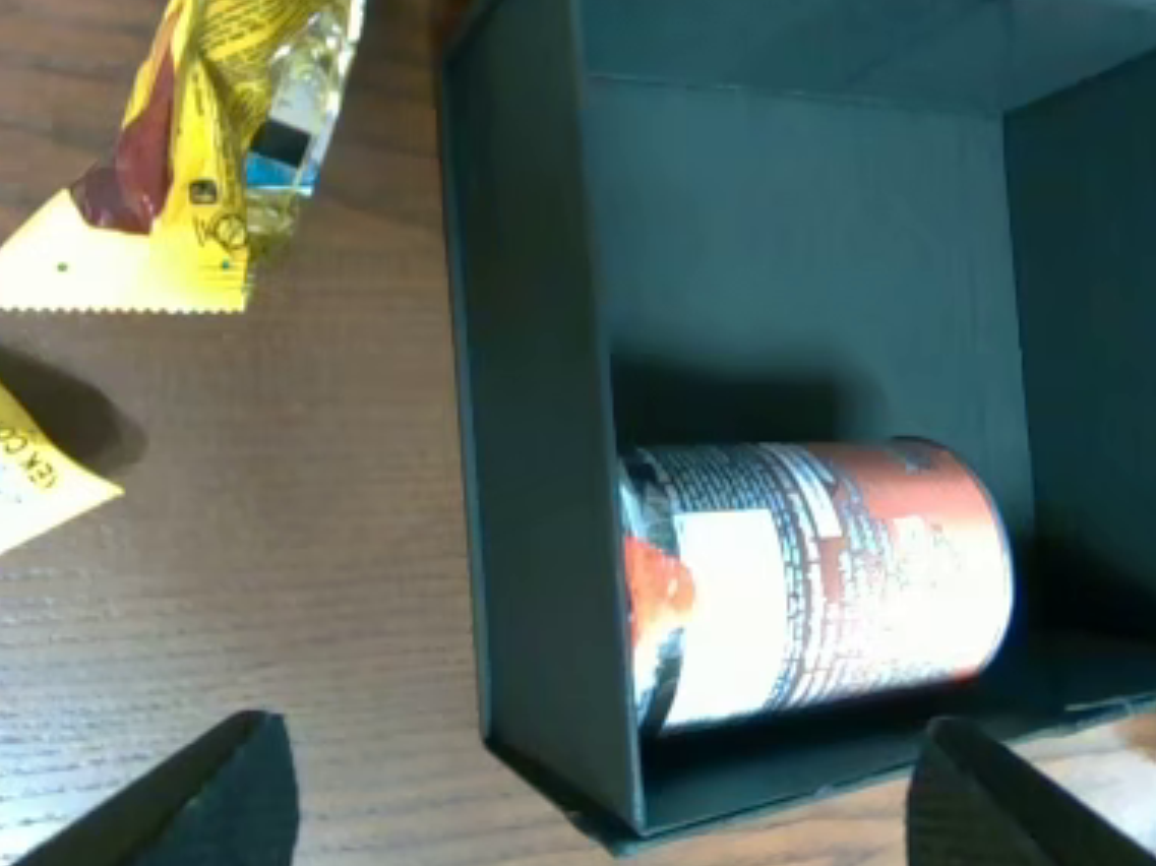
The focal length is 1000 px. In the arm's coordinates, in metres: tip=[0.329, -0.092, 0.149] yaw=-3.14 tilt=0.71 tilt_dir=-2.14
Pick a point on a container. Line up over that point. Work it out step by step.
Container: at (529, 477)
Going straight down, the gripper lands at: (313, 624)
Error right in the picture ≈ 0.038 m
Error up in the picture ≈ 0.035 m
Picture right, in the arm's axes = (cos(yaw), sin(yaw)) = (cos(-3.14), sin(-3.14)) = (-1.000, -0.002)
Picture up, in the arm's axes = (-sin(yaw), cos(yaw)) = (0.002, -1.000)
Move = error right × picture right + error up × picture up = 0.038 × (-1.000, -0.002) + 0.035 × (0.002, -1.000) = (-0.038, -0.035) m
Goal = tip + move = (0.329, -0.092) + (-0.038, -0.035) = (0.291, -0.127) m
Length of the move = √((-0.038)² + (-0.035)²) = 0.052 m
Lined up already (within 0.02 m)? 0.052 ≥ 0.02, so no
